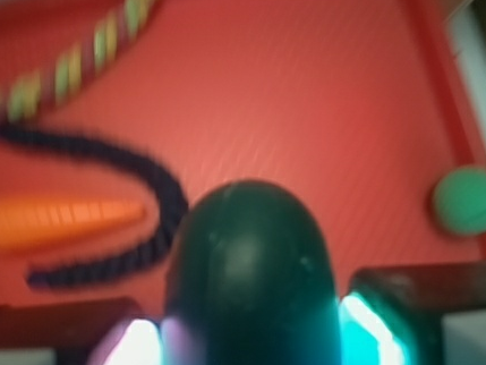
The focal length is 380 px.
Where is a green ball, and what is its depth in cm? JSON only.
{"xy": [467, 198], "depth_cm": 21.7}
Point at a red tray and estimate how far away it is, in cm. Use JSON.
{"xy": [293, 67], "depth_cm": 24.8}
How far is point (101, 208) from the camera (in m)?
0.21
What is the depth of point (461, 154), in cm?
24.3
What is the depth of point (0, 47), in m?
0.23
